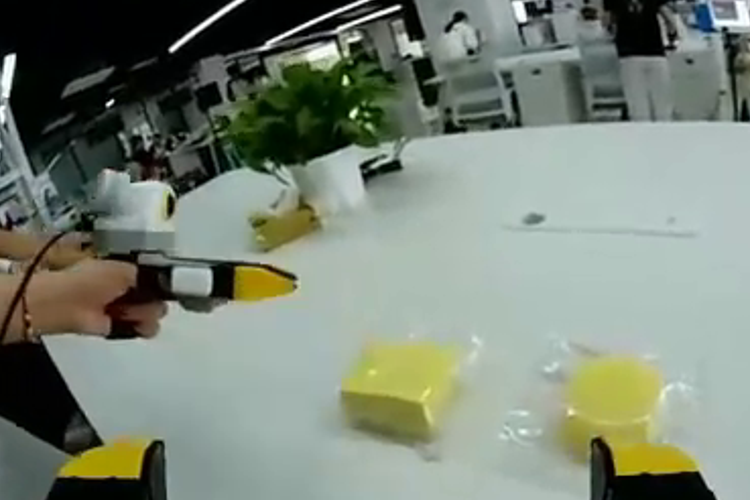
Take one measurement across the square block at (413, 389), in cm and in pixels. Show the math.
True size: about 9.1 cm
Opposite edges: (348, 373), (449, 398)
Size in the image = sqrt((449 - 348)^2 + (398 - 373)^2) = 104 px
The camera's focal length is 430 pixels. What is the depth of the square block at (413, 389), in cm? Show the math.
Distance = focal length * true size / size in the image = 430 * 9.1 / 104 = 37.6 cm
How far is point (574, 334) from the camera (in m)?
0.38
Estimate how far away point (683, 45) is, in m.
2.26
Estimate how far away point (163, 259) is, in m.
0.33
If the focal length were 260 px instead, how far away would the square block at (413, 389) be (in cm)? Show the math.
Distance = focal length * true size / size in the image = 260 * 9.1 / 104 = 22.8 cm
